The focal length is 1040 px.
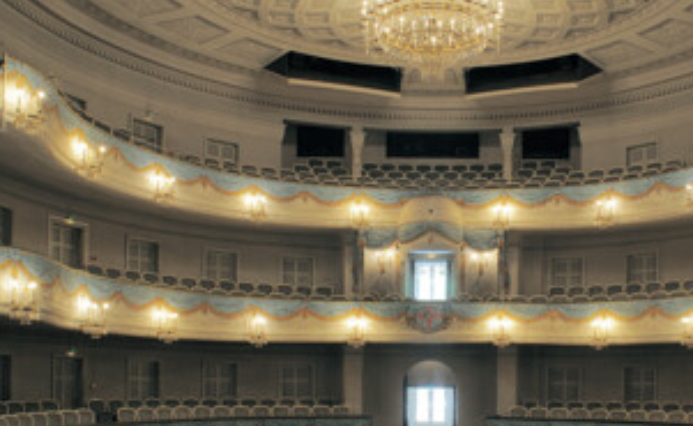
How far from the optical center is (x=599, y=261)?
33064 mm

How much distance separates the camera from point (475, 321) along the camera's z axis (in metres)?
30.9

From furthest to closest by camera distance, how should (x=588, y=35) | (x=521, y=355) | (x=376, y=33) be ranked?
(x=521, y=355), (x=588, y=35), (x=376, y=33)

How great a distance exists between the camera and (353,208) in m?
32.3

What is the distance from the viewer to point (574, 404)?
3221 centimetres

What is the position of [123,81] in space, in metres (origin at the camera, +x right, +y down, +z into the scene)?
(-6.26, -3.70, 29.78)

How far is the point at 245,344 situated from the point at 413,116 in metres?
9.43

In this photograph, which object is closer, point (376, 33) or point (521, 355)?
point (376, 33)

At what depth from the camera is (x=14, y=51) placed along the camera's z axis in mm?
25147

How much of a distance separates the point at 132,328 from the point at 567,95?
50.7 ft

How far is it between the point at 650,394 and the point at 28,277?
1915 cm

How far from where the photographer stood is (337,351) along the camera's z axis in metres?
34.0

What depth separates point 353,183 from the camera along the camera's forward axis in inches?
1304

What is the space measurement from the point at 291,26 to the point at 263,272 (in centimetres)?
927

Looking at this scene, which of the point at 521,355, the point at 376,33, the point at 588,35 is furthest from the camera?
the point at 521,355

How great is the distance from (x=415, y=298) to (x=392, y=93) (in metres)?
6.64

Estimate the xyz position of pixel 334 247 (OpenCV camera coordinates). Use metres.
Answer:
(-0.37, 1.15, 34.84)

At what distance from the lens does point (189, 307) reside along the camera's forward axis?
28747mm

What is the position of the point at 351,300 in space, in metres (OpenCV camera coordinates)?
(0.15, 2.64, 31.38)

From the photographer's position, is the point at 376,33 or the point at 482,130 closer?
the point at 376,33

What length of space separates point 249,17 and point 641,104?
41.4 ft

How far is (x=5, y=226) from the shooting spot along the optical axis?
83.8 ft

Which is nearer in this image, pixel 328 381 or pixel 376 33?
pixel 376 33
